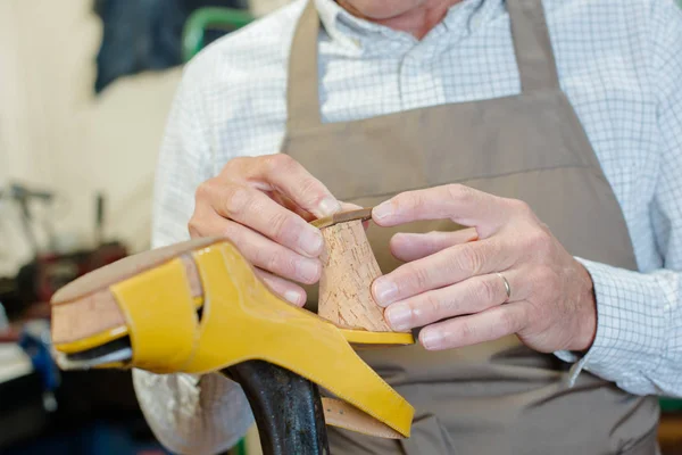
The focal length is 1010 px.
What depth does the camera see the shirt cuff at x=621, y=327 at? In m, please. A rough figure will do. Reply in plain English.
The distance from the camera to the shirt cuff at x=621, y=327 is 0.78m.

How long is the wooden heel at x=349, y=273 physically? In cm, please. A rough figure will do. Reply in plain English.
A ruler laid along the wooden heel at x=349, y=273 would read about 8cm.

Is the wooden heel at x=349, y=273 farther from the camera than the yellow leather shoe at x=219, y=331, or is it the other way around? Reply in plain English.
Of the wooden heel at x=349, y=273 and the yellow leather shoe at x=219, y=331, the more distant from the viewpoint is the wooden heel.

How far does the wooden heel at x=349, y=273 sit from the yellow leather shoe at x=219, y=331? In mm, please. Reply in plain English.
The actual distance between the yellow leather shoe at x=219, y=331 and the wooden heel at x=349, y=273 is close to 135mm.

